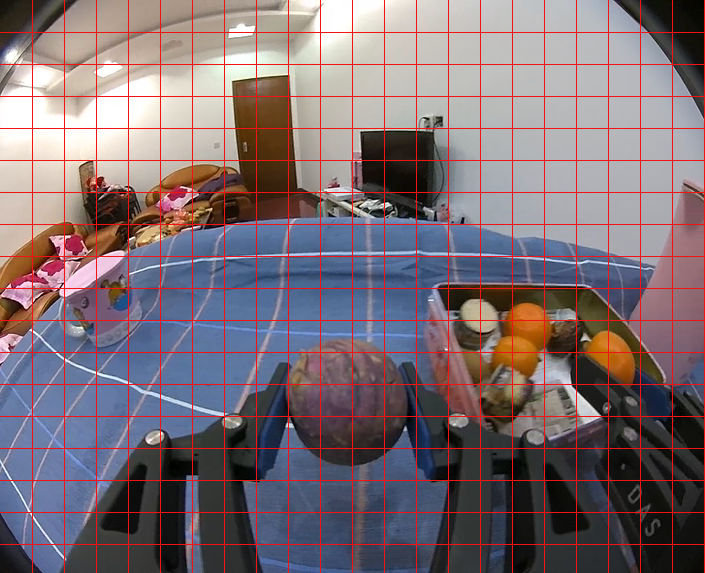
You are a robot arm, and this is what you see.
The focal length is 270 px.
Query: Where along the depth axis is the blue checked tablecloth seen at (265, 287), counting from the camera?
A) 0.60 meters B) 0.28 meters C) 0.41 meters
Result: B
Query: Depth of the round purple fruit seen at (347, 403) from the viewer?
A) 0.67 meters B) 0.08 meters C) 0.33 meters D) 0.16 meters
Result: B
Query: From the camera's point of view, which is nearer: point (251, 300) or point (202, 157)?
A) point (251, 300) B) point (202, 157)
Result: A
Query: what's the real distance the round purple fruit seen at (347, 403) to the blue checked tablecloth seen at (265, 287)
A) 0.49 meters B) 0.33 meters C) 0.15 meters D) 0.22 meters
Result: D
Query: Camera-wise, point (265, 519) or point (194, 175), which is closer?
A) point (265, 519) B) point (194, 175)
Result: A
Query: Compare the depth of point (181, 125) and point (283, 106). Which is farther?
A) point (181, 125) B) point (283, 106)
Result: B
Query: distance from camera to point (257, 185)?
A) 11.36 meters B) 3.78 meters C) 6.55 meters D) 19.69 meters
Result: B
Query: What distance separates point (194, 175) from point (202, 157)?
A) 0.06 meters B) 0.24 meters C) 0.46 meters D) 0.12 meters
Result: C
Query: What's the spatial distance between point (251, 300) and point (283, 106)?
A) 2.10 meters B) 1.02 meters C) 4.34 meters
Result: C
